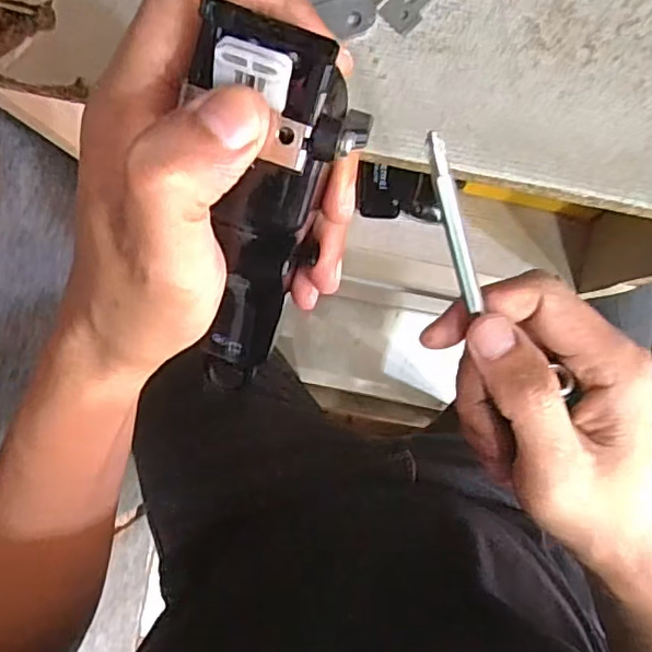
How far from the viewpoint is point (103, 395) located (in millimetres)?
233

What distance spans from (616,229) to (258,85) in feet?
1.374

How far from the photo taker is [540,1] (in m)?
0.290

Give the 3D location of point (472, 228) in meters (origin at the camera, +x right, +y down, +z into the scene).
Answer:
(0.124, -0.083, 0.547)

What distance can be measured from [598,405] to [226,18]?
0.182m

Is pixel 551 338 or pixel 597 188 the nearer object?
pixel 551 338

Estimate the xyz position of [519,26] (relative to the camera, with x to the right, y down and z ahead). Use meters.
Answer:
(0.086, -0.133, 0.289)

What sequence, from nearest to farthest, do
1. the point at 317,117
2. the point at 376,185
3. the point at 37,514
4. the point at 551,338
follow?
the point at 317,117 → the point at 551,338 → the point at 37,514 → the point at 376,185

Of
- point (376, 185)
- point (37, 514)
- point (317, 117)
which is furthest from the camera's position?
point (376, 185)

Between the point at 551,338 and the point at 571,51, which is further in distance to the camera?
the point at 571,51

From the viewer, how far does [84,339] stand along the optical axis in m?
0.220

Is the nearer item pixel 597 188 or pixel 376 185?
pixel 597 188

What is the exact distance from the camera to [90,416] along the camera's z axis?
0.785ft

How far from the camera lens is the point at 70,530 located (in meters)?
0.282

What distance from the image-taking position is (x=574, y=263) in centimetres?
55.3

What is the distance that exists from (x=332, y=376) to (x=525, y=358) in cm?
91.0

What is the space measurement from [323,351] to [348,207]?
933 mm

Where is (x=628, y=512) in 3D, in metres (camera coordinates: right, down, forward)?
(0.119, 0.074, 0.248)

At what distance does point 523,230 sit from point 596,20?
10.54 inches

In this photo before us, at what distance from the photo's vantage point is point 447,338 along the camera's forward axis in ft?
0.798

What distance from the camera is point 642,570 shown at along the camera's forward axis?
26.4 cm

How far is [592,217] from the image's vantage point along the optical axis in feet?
1.755

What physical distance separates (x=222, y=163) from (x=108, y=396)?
0.114 meters
